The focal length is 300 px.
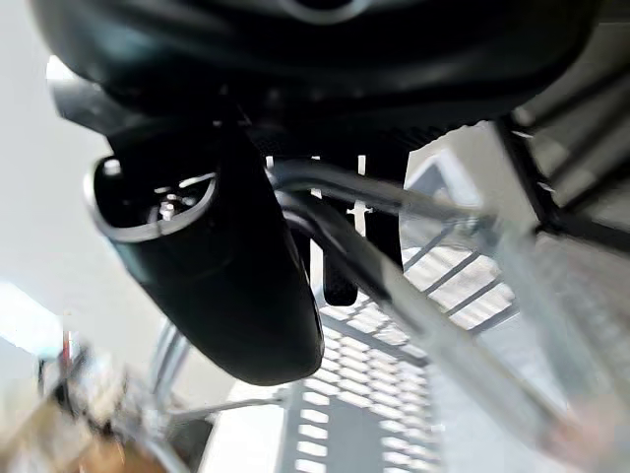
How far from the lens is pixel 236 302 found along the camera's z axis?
0.06 metres

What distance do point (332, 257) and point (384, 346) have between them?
0.993 ft

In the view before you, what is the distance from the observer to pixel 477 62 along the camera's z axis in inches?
2.02

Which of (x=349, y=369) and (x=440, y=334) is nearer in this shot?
(x=440, y=334)

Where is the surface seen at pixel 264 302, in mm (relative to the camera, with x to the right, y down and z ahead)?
(-11, 12, 64)

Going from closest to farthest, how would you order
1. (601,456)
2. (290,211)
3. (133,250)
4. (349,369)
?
(133,250)
(290,211)
(601,456)
(349,369)

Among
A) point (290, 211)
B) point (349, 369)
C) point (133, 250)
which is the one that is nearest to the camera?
point (133, 250)

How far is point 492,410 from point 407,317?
0.191 feet

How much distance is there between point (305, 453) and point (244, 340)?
24.3 cm

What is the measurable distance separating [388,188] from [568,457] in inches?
5.60

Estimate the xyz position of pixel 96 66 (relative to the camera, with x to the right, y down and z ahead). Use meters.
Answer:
(-0.036, -0.029, 0.048)

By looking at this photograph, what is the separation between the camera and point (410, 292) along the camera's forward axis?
0.09 metres

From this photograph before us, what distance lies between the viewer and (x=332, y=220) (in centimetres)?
8.9

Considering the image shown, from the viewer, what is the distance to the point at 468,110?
0.06m

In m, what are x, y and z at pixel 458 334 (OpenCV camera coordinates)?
(0.048, 0.030, 0.099)

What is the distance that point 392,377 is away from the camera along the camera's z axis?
1.123 ft

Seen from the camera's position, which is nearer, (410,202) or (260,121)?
(260,121)

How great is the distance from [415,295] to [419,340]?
0.02 meters

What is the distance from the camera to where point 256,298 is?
6.3cm

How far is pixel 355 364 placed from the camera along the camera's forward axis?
33.0 cm

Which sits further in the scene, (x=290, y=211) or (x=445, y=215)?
(x=445, y=215)

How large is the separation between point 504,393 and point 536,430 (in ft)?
0.09

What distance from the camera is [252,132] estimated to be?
0.06 meters
